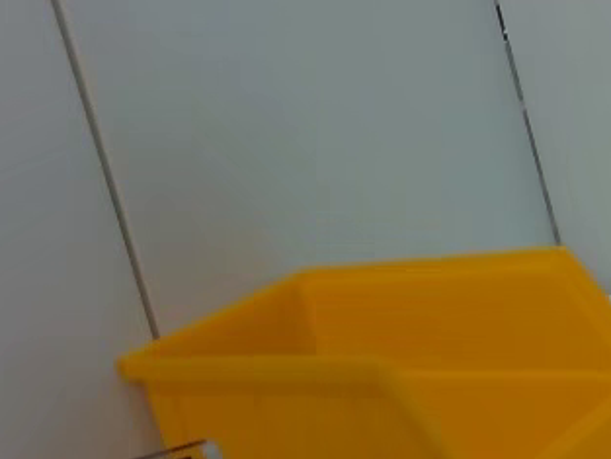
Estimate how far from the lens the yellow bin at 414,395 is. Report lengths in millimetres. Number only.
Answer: 476
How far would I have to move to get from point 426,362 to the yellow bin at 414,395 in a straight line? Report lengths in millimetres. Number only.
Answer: 162
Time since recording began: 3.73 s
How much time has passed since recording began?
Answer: 3.73 seconds
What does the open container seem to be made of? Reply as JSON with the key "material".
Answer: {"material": "plastic"}
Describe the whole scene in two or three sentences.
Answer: An open, angular yellow-orange container fills the lower part of the view, and no contents are visible in the part that shows. Behind it is a plain pale grey surface crossed by two thin, slanted dark lines. A small part of another object pokes in at the bottom edge.
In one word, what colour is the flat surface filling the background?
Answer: Grey
